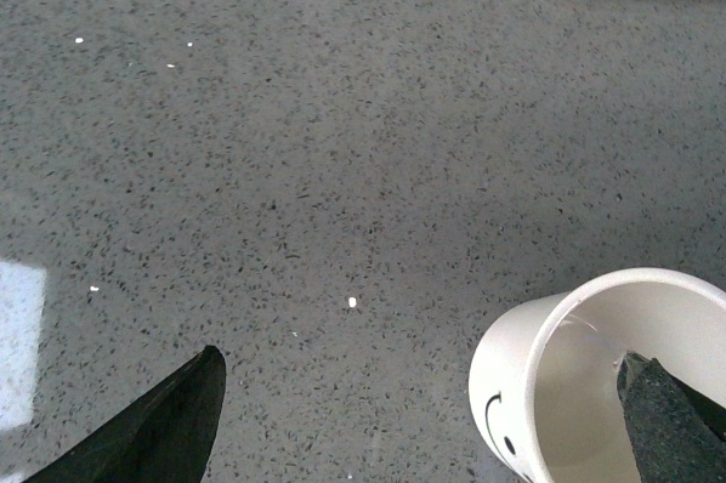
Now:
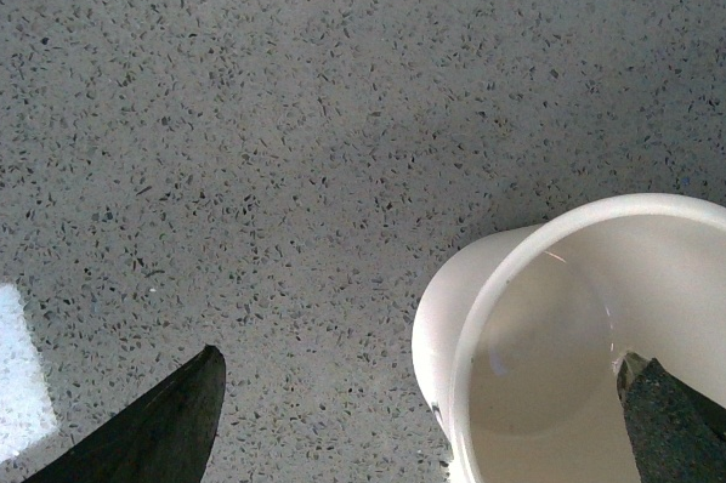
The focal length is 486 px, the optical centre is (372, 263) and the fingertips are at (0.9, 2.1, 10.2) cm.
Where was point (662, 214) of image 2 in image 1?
[676, 286]
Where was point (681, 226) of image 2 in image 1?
[687, 298]
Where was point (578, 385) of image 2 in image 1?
[595, 435]
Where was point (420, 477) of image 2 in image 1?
[449, 478]
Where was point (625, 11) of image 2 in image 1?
[681, 167]
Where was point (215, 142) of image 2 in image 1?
[363, 177]
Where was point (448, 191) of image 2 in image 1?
[523, 259]
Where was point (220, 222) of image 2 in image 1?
[350, 234]
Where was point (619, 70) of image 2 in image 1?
[669, 207]
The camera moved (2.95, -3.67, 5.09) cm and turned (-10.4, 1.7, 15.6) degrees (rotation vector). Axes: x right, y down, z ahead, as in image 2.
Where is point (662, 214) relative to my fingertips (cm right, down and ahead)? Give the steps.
Match in image 1: (676, 286)
Lens distortion: small
Corrected for the turn = (676, 286) rotated by (10.4, -1.7, -15.6) degrees = (646, 117)
Disparity in y = 117 - 214 = -97 px
Pixels from centre = 117 - 263 = -146 px
Depth = (focal length * move down - pixels from centre * move ahead) / disparity = (486 * (-3.67) - (-146) * 5.09) / (-97) = (-1783.62 - (-743.14)) / (-97) = -1040.48 / (-97) = 10.7 cm
Right of the camera = (x - centre x) * depth / focal length = (662 - 372) * 10.7 / 486 = 6.4 cm
Down from the camera = (y - centre y) * depth / focal length = (214 - 263) * 10.7 / 486 = -1.1 cm
From the fingertips = (right, down, depth) - fingertips = (6.4, -1.1, 10.7) - (0.9, 2.1, 10.2) = (5.5, -3.2, 0.5) cm
Between the fingers? no
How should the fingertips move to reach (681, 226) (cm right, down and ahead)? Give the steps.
Match in image 1: (687, 298)
Lens distortion: small
Corrected for the turn = (687, 298) rotated by (10.4, -1.7, -15.6) degrees = (659, 126)
Disparity in y = 126 - 226 = -100 px
Pixels from centre = 126 - 263 = -137 px
Depth = (focal length * move down - pixels from centre * move ahead) / disparity = (486 * (-3.67) - (-137) * 5.09) / (-100) = (-1783.62 - (-697.33)) / (-100) = -1086.29 / (-100) = 10.9 cm
Right of the camera = (x - centre x) * depth / focal length = (681 - 372) * 10.9 / 486 = 6.9 cm
Down from the camera = (y - centre y) * depth / focal length = (226 - 263) * 10.9 / 486 = -0.8 cm
From the fingertips = (right, down, depth) - fingertips = (6.9, -0.8, 10.9) - (0.9, 2.1, 10.2) = (6.0, -2.9, 0.7) cm
Between the fingers? no
